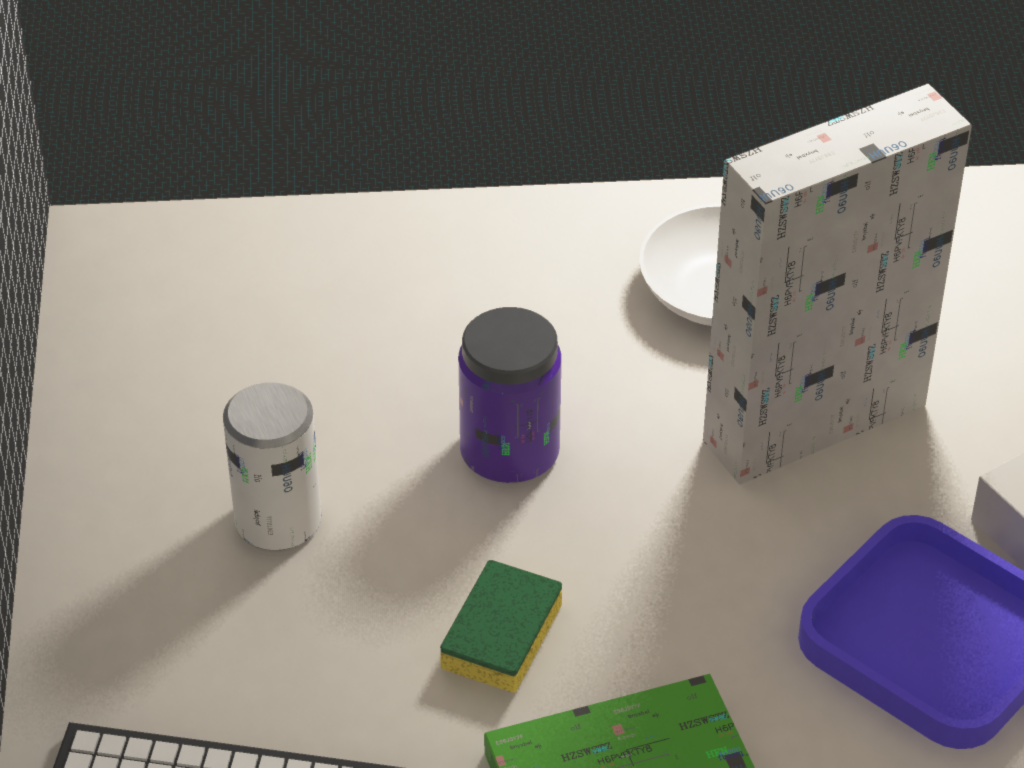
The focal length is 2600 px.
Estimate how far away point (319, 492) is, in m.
1.961
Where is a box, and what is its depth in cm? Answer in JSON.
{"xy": [831, 280], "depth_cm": 189.6}
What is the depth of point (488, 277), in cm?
217.2
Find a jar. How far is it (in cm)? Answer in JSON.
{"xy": [509, 394], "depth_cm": 193.2}
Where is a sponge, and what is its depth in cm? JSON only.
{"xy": [501, 626], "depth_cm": 187.7}
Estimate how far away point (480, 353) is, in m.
1.934
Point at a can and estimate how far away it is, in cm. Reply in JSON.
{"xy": [272, 465], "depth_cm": 188.9}
